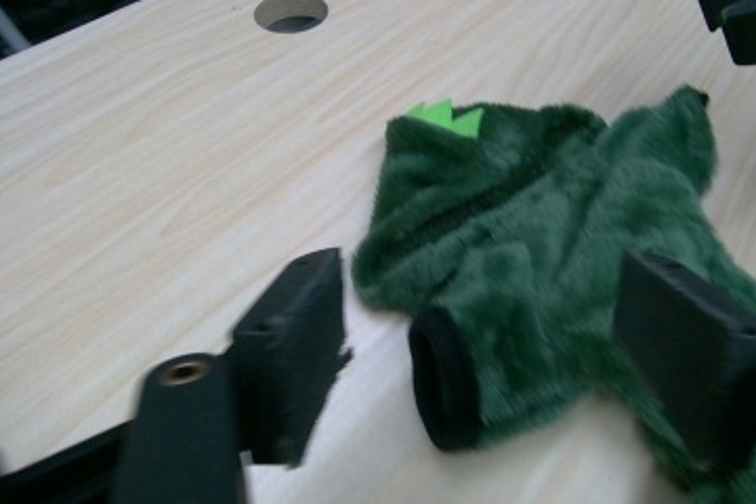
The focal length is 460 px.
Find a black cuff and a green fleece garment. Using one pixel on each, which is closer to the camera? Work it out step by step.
Black cuff: at (446, 383), depth ≈ 15.0 cm
Green fleece garment: at (513, 211), depth ≈ 19.4 cm
Comparison: 15.0 < 19.4
Closer: black cuff
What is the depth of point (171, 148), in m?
0.244
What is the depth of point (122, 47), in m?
0.287
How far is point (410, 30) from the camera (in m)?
0.307
